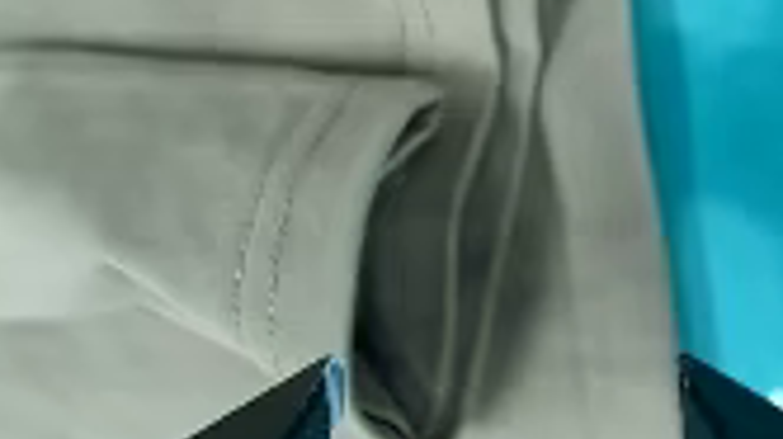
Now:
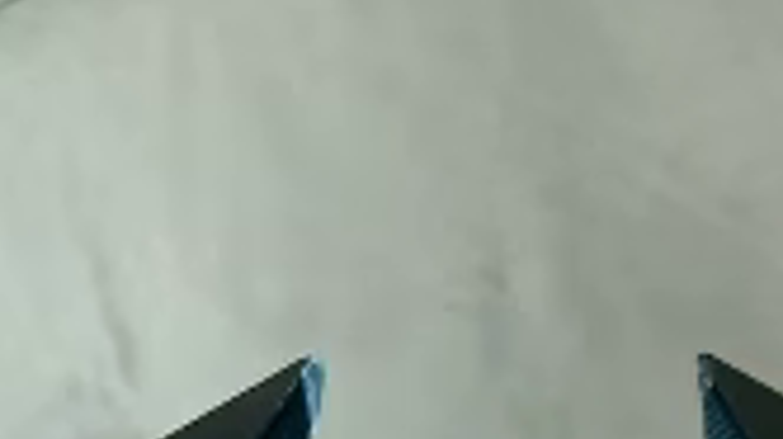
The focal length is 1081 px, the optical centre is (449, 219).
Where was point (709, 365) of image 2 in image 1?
on the gripper
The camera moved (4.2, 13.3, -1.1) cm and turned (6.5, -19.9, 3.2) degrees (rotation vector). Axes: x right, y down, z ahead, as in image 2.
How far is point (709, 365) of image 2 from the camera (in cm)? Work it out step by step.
Same point in image 1: it moves with the camera, so can't triangulate
Depth by eye ≈ 19.0 cm
